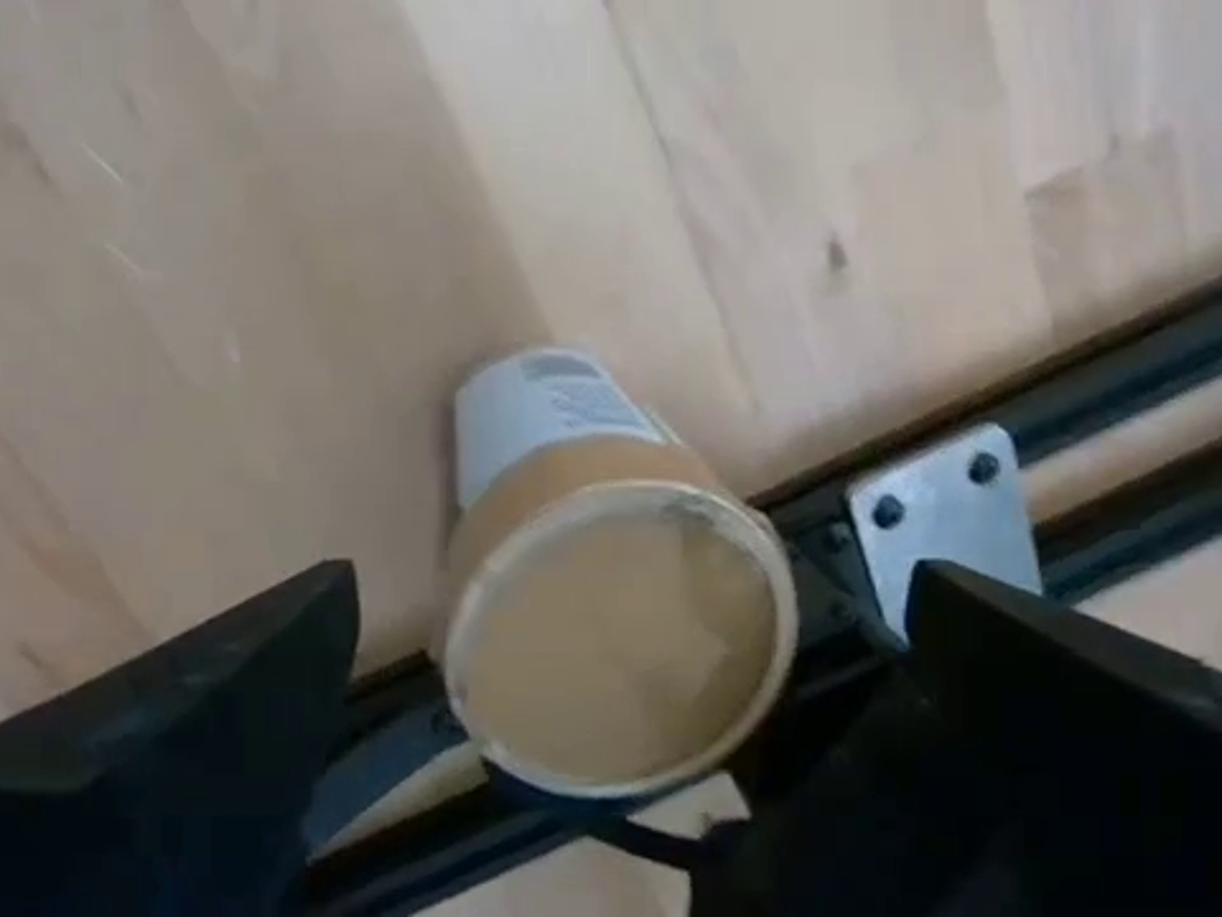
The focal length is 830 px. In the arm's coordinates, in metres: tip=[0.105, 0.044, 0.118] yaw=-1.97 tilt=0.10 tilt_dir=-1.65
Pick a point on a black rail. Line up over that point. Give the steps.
Black rail: at (1121, 383)
Going straight down, the gripper lands at: (627, 540)
Gap right in the picture ≈ 0.162 m
Gap up in the picture ≈ -0.002 m
Picture right, in the arm's axes = (cos(yaw), sin(yaw)) = (cos(-1.97), sin(-1.97)) = (-0.389, -0.921)
Picture up, in the arm's axes = (-sin(yaw), cos(yaw)) = (0.921, -0.389)
Move = gap right × picture right + gap up × picture up = 0.162 × (-0.389, -0.921) + (-0.002) × (0.921, -0.389) = (-0.065, -0.148) m
Goal = tip + move = (0.105, 0.044) + (-0.065, -0.148) = (0.040, -0.104) m
Length of the move = √((-0.065)² + (-0.148)²) = 0.162 m
Lined up to begin with (within 0.02 m)? 0.162 ≥ 0.02, so no
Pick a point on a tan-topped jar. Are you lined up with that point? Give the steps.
Tan-topped jar: at (617, 625)
Going straight down, the gripper lands at: (627, 540)
Gap right in the picture ≈ -0.001 m
Gap up in the picture ≈ -0.016 m
Picture right, in the arm's axes = (cos(yaw), sin(yaw)) = (cos(-1.97), sin(-1.97)) = (-0.389, -0.921)
Picture up, in the arm's axes = (-sin(yaw), cos(yaw)) = (0.921, -0.389)
Move = gap right × picture right + gap up × picture up = -0.001 × (-0.389, -0.921) + (-0.016) × (0.921, -0.389) = (-0.014, 0.007) m
Goal = tip + move = (0.105, 0.044) + (-0.014, 0.007) = (0.091, 0.051) m
Length of the move = √((-0.014)² + 0.007²) = 0.016 m
Lined up (within 0.02 m)? 0.016 < 0.02, so yes
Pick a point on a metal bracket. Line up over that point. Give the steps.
Metal bracket: at (940, 510)
Going straight down, the gripper lands at: (627, 540)
Gap right in the picture ≈ 0.105 m
Gap up in the picture ≈ -0.036 m, ignoring height (the point only appears above the landing spot because of the viewpoint)
Picture right, in the arm's axes = (cos(yaw), sin(yaw)) = (cos(-1.97), sin(-1.97)) = (-0.389, -0.921)
Picture up, in the arm's axes = (-sin(yaw), cos(yaw)) = (0.921, -0.389)
Move = gap right × picture right + gap up × picture up = 0.105 × (-0.389, -0.921) + (-0.036) × (0.921, -0.389) = (-0.074, -0.083) m
Goal = tip + move = (0.105, 0.044) + (-0.074, -0.083) = (0.031, -0.039) m
Length of the move = √((-0.074)² + (-0.083)²) = 0.111 m
Lined up to begin with (within 0.02 m)? 0.111 ≥ 0.02, so no
